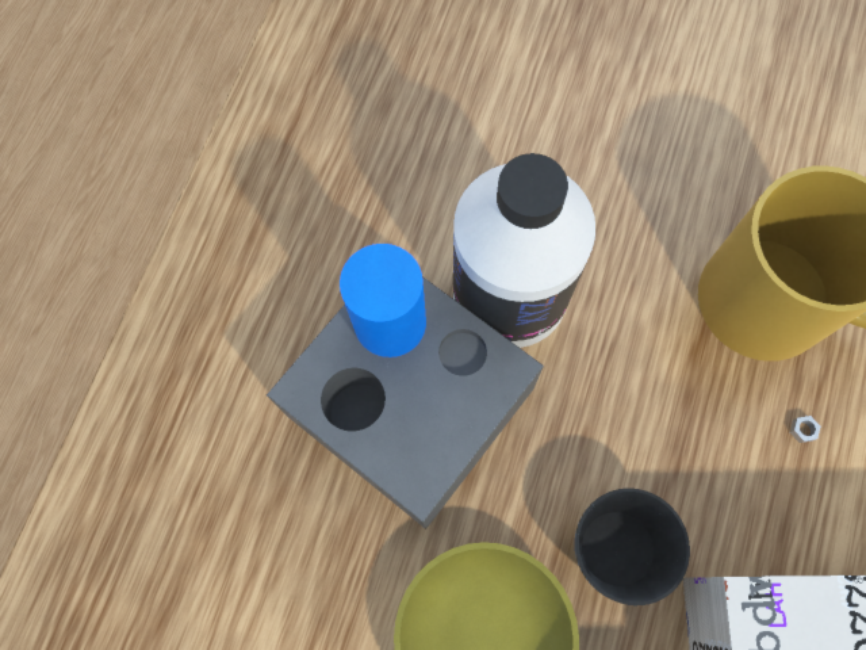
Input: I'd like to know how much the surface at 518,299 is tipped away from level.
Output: 90 deg
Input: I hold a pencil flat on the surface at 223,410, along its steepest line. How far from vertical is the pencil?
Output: 90 deg
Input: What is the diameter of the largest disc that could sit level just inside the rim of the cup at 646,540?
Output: 5.2 cm
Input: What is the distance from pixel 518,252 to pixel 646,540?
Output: 17.8 cm
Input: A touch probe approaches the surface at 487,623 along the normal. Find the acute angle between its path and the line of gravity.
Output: 0 deg
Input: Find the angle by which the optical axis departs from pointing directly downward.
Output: 17 deg
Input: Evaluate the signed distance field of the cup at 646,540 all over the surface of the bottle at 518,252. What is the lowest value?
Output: 9.3 cm
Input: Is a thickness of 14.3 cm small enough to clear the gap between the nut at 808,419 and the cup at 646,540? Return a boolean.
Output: False
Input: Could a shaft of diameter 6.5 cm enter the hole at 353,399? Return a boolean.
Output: False
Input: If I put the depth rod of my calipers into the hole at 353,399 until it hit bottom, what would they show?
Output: 3.6 cm
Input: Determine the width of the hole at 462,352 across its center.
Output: 2.5 cm
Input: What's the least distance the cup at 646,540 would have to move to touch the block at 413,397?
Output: 5.9 cm
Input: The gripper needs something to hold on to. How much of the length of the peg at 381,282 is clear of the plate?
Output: 6.0 cm
